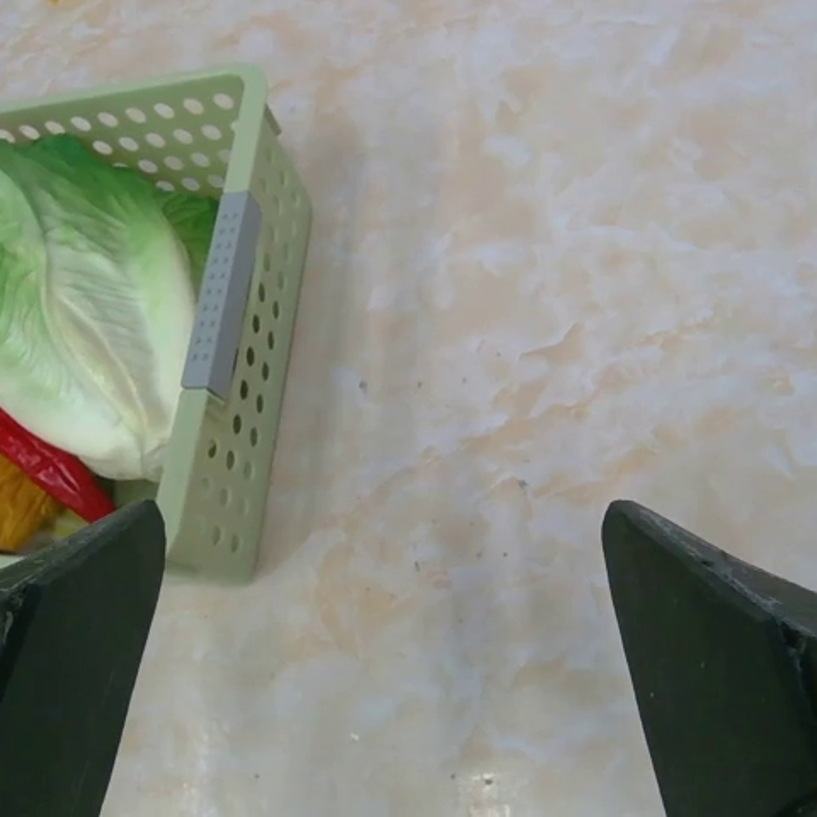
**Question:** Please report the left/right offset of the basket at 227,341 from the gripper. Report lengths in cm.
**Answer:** 5.7 cm left

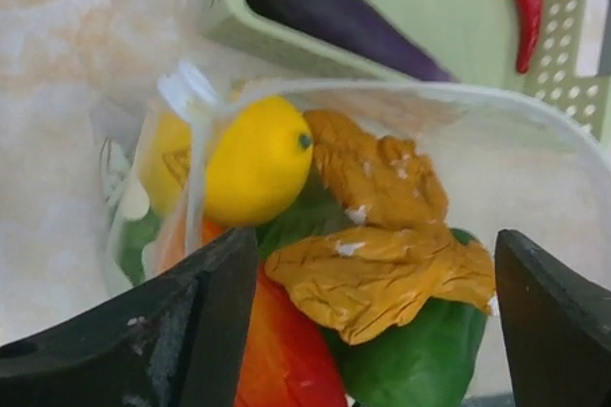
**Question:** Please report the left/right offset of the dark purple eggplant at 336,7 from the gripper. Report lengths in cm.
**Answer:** 2.0 cm left

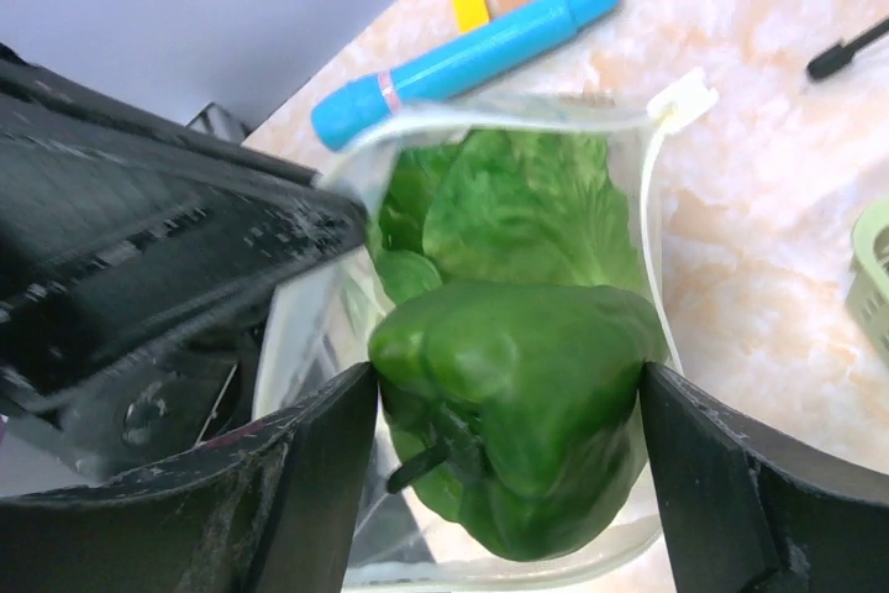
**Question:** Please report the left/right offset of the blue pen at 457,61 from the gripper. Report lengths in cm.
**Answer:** 4.1 cm left

